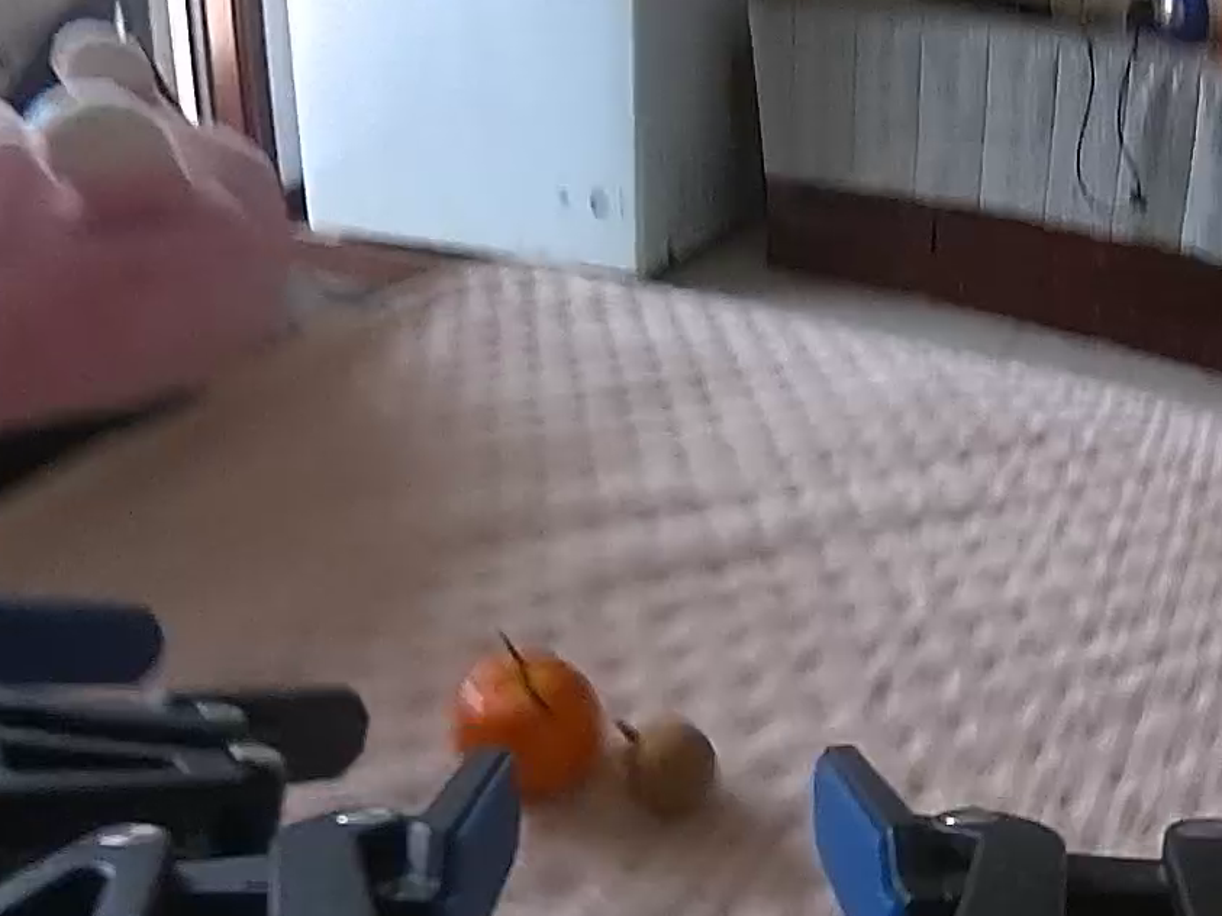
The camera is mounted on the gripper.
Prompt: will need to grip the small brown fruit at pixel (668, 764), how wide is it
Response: around 2.3 cm

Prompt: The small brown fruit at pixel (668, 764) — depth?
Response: around 26.7 cm

